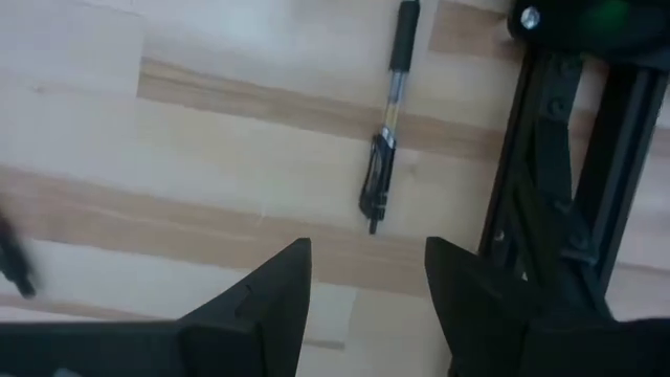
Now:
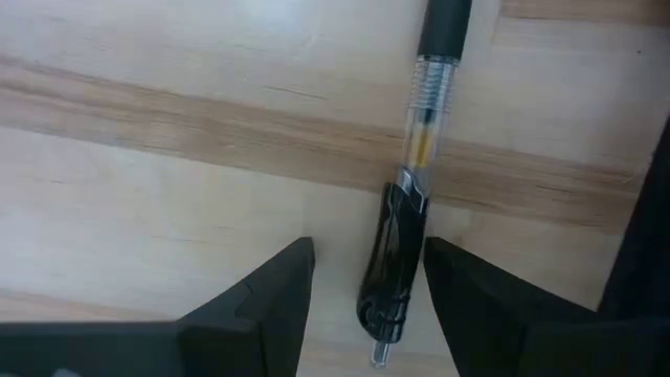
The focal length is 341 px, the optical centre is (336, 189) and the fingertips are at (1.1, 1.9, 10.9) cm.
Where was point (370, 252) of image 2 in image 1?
[366, 172]
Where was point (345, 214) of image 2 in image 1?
[350, 152]
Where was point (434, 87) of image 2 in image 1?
[397, 86]
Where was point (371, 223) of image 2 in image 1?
[365, 157]
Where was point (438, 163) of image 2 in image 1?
[400, 126]
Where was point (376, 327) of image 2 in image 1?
[369, 211]
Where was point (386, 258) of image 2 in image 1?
[374, 175]
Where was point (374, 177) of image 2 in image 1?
[365, 132]
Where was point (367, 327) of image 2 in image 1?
[364, 212]
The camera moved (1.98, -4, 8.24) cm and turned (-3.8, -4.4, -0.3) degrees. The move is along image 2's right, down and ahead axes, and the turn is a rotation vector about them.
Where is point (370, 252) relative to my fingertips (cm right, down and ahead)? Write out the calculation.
In image 1: (366, 172)
Lens distortion: small
With the camera's turn undone = (366, 172) rotated by (3.8, 4.4, 0.3) degrees = (393, 149)
Shift in y = 149 - 252 = -103 px
Pixels from centre = 149 - 189 = -40 px
Depth = (focal length * move down - pixels from centre * move ahead) / shift = (341 * (-4) - (-40) * 8.24) / (-103) = (-1364 - (-329.6)) / (-103) = -1034.4 / (-103) = 10.0 cm
Right of the camera = (x - centre x) * depth / focal length = (370 - 336) * 10.0 / 341 = 1.0 cm
Down from the camera = (y - centre y) * depth / focal length = (252 - 189) * 10.0 / 341 = 1.8 cm
Offset = (right, down, depth) - fingertips = (1.0, 1.8, 10.0) - (1.1, 1.9, 10.9) = (-0.1, -0.1, -0.9) cm
If I closed now, would that point be between the fingertips? yes
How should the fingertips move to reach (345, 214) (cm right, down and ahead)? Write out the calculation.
In image 1: (350, 152)
Lens distortion: small
With the camera's turn undone = (350, 152) rotated by (3.8, 4.4, 0.3) degrees = (377, 129)
Shift in y = 129 - 214 = -85 px
Pixels from centre = 129 - 189 = -60 px
Depth = (focal length * move down - pixels from centre * move ahead) / shift = (341 * (-4) - (-60) * 8.24) / (-85) = (-1364 - (-494.4)) / (-85) = -869.6 / (-85) = 10.2 cm
Right of the camera = (x - centre x) * depth / focal length = (345 - 336) * 10.2 / 341 = 0.3 cm
Down from the camera = (y - centre y) * depth / focal length = (214 - 189) * 10.2 / 341 = 0.7 cm
Offset = (right, down, depth) - fingertips = (0.3, 0.7, 10.2) - (1.1, 1.9, 10.9) = (-0.8, -1.2, -0.7) cm
If I closed now, would that point be between the fingertips? maybe
